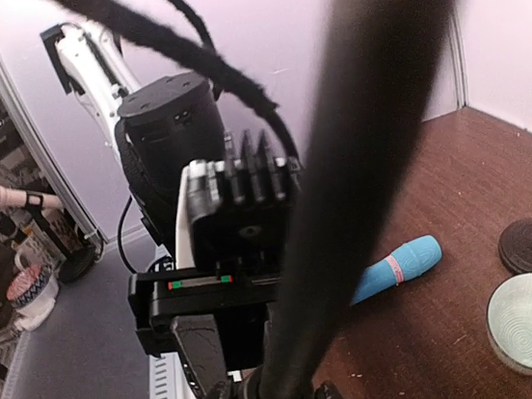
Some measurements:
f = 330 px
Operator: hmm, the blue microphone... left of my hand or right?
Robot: right
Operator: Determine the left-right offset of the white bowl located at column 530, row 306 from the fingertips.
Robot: right by 27.5 cm
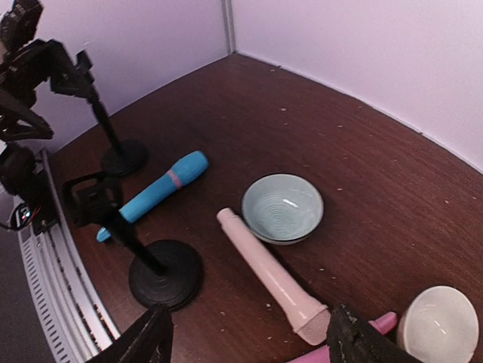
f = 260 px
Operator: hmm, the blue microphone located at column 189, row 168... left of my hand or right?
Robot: left
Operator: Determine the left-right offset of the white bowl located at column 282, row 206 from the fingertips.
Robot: right by 5.4 cm
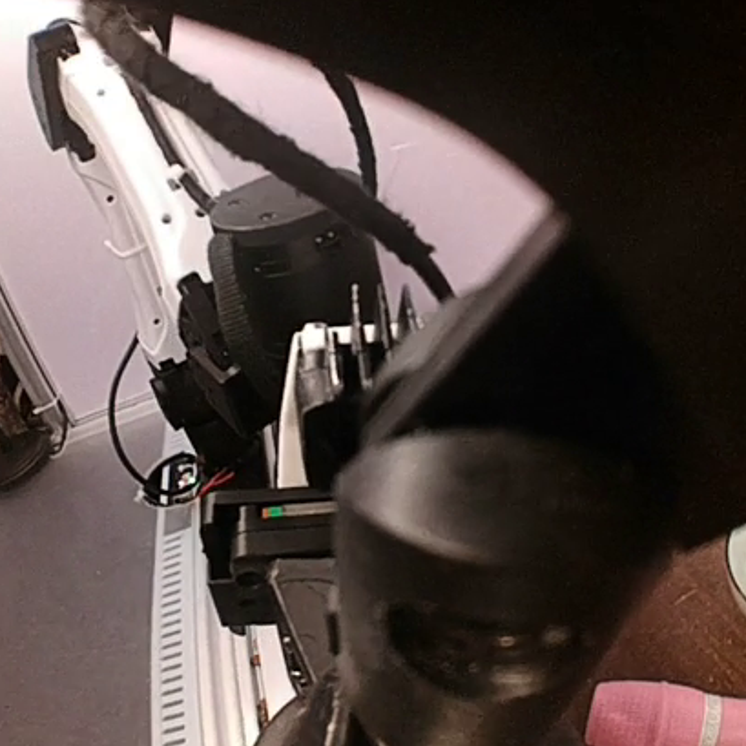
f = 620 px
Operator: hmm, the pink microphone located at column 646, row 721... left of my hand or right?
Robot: right
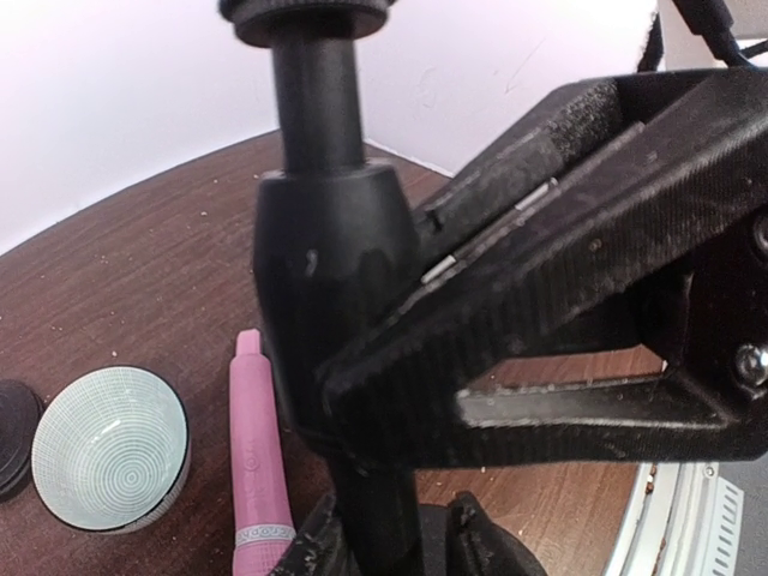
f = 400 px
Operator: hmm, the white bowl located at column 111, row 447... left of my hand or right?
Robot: left
